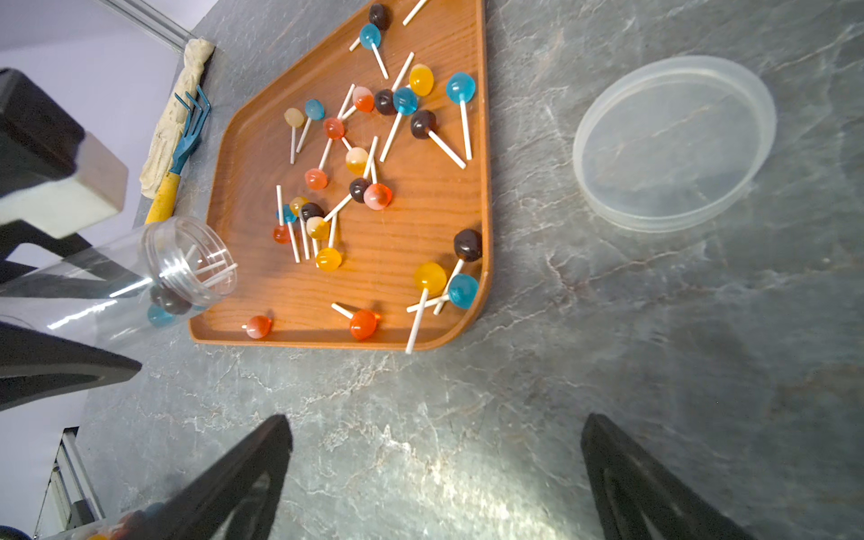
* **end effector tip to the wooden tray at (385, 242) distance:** 11 cm
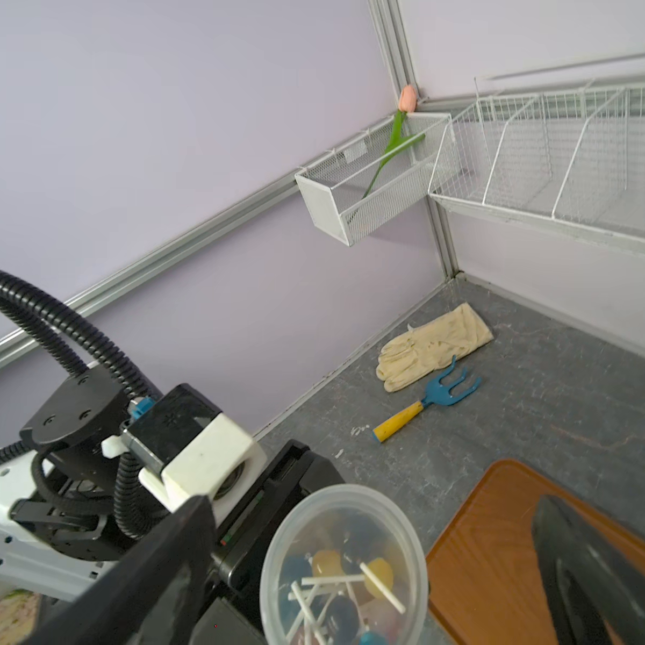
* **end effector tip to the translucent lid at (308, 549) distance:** 5 cm
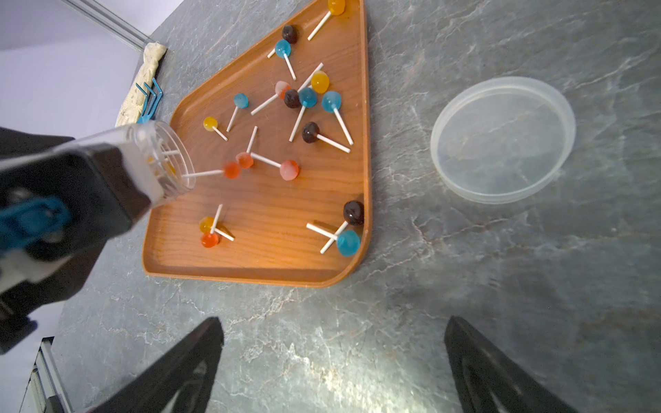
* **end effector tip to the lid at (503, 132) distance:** 12 cm
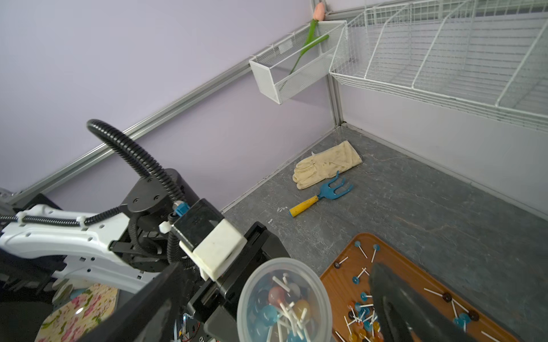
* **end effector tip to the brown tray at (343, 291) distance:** 43 cm
